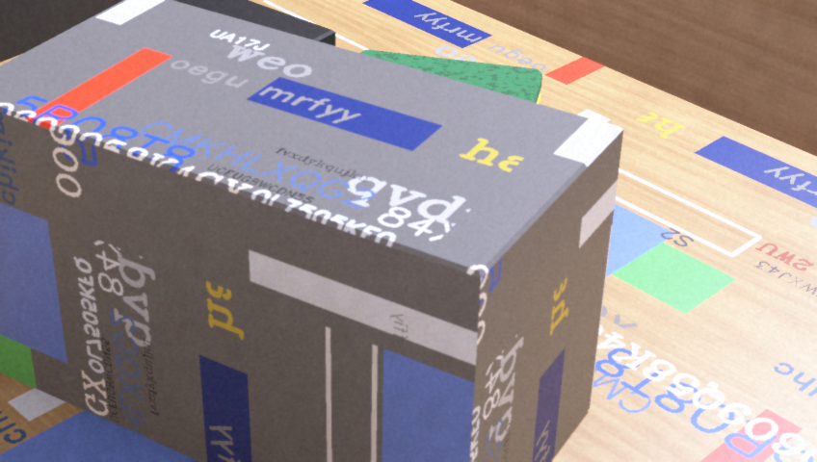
Estimate how far point (241, 25) lies from point (75, 390) in the physical scene.
9.4 centimeters

Guess how far point (315, 270) is from the lens.
27.3 centimeters

For this image, determine the depth of point (398, 263).
26.1 centimeters

What's the depth to point (557, 173)?
28.2 centimeters

closer to camera: point (408, 164) or point (75, 390)?
Point (408, 164)

Find the distance between point (398, 263) and point (408, 164).
3.0 centimeters

